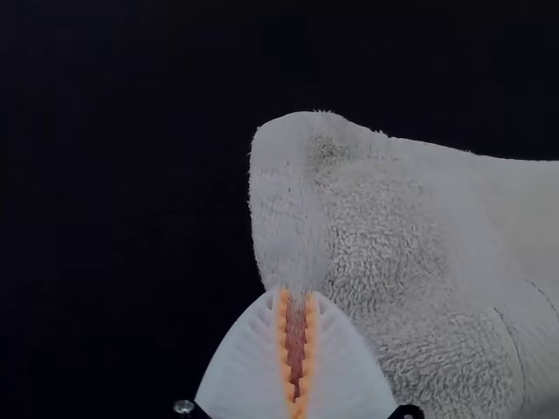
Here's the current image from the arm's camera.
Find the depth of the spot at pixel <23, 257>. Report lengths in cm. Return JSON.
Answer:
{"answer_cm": 22.1}
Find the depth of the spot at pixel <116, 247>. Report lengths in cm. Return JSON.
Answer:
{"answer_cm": 22.6}
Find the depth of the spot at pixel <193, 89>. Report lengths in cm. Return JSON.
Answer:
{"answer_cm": 27.3}
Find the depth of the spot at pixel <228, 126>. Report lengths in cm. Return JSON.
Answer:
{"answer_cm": 26.0}
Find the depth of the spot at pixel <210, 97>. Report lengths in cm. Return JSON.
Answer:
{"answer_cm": 27.0}
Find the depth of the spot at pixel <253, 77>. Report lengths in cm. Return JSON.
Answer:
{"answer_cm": 27.7}
